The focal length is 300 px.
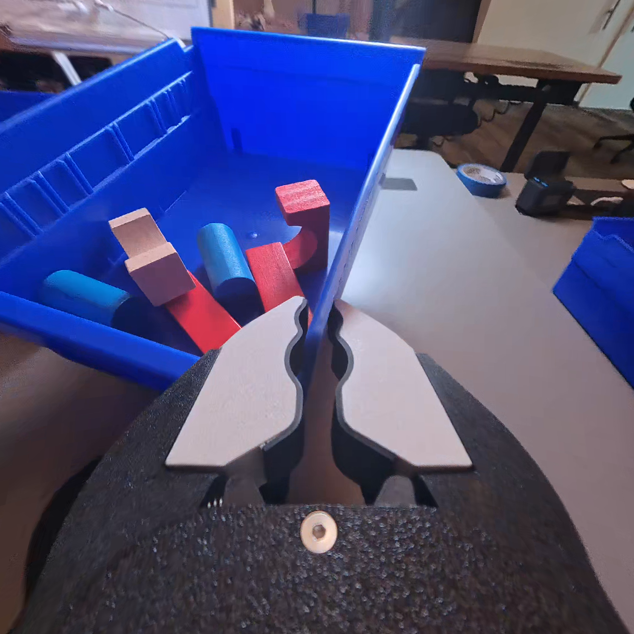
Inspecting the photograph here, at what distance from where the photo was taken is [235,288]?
0.208 metres

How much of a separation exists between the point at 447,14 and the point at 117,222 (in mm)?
2536

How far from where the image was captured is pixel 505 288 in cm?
35.7

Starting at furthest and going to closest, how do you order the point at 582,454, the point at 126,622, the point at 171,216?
the point at 171,216 → the point at 582,454 → the point at 126,622

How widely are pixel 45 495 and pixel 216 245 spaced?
19.5 cm

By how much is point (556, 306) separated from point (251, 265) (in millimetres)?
342

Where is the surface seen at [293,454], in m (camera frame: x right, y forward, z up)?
(-0.006, 0.074, -0.034)

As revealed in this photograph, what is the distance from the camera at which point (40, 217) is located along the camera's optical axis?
0.194m

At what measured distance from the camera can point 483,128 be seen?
3.257 meters

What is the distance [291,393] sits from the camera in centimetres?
8.0

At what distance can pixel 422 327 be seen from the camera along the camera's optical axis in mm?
309

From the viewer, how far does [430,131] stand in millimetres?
1913

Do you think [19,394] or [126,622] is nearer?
[126,622]

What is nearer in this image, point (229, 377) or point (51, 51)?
point (229, 377)

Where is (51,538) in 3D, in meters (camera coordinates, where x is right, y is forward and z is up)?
(-0.149, 0.169, -0.124)

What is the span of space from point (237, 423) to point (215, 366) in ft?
0.077

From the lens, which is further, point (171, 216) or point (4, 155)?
point (171, 216)

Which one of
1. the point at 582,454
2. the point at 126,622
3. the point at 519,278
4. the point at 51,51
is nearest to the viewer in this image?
the point at 126,622

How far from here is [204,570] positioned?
45 mm

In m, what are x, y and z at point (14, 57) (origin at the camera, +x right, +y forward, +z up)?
(-1.331, 1.352, 1.138)

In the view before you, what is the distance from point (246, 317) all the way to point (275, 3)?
2.196m

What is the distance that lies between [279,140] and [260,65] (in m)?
0.063

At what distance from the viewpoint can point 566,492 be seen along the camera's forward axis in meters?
0.211
